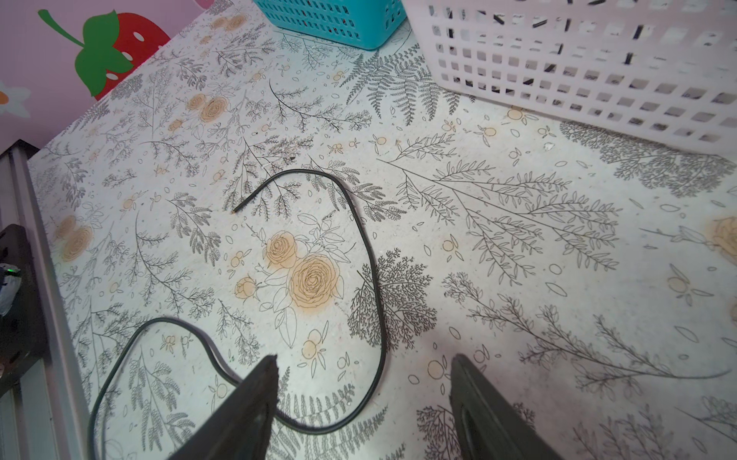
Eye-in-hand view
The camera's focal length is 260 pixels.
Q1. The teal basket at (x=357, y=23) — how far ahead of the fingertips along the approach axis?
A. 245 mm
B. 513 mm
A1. A. 245 mm

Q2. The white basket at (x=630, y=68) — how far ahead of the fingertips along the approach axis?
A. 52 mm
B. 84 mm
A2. B. 84 mm

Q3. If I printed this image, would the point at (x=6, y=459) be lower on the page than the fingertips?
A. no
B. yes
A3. B. yes

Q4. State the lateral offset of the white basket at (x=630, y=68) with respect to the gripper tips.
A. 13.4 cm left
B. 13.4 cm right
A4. B. 13.4 cm right

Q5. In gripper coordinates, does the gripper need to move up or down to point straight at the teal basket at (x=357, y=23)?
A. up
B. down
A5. A. up

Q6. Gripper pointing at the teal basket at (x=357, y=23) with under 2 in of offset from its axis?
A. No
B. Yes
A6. A. No

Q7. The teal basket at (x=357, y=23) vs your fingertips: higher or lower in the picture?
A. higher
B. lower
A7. A. higher

